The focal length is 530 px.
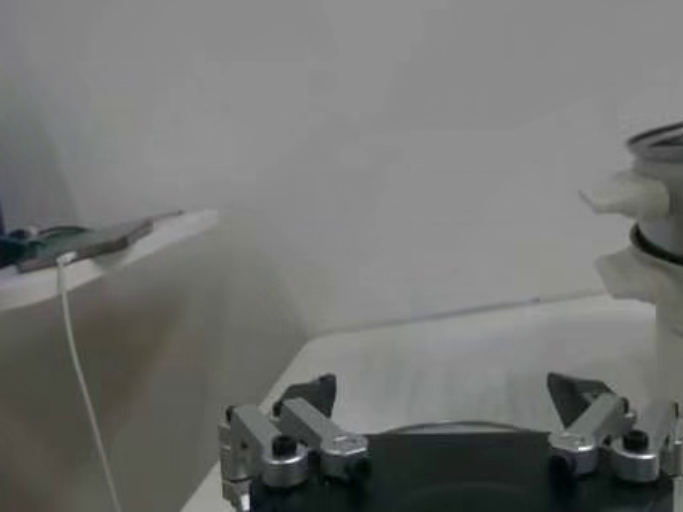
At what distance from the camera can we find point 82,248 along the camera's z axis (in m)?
0.443

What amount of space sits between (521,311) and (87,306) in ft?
2.126

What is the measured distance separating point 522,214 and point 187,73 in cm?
48.3

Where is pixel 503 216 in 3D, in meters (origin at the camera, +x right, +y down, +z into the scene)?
(0.215, -0.052, 0.678)

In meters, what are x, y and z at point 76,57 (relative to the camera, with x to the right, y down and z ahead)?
(-0.355, -0.270, 0.772)

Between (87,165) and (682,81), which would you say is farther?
(87,165)

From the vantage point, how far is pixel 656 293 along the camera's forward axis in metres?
0.322

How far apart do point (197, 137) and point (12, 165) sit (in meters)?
0.292

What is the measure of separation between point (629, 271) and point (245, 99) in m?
0.546

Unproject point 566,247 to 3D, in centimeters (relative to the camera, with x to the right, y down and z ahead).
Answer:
(29.8, -1.2, 66.7)

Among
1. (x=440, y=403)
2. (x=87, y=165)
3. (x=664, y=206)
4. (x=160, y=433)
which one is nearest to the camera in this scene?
(x=664, y=206)

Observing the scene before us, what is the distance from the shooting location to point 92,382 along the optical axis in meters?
0.900

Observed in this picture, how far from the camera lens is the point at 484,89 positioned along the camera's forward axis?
64.5 cm

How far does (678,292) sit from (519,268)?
0.383 metres

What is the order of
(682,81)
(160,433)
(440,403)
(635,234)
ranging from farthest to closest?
(160,433) > (682,81) > (440,403) > (635,234)

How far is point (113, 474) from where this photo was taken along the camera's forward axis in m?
0.939

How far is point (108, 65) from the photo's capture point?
0.763 metres

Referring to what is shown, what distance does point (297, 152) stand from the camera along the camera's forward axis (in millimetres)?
726

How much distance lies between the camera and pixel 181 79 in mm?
742

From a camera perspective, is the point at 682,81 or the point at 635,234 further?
the point at 682,81

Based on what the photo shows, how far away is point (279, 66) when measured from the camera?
704mm

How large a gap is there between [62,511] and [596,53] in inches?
43.76

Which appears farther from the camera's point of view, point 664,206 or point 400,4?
point 400,4
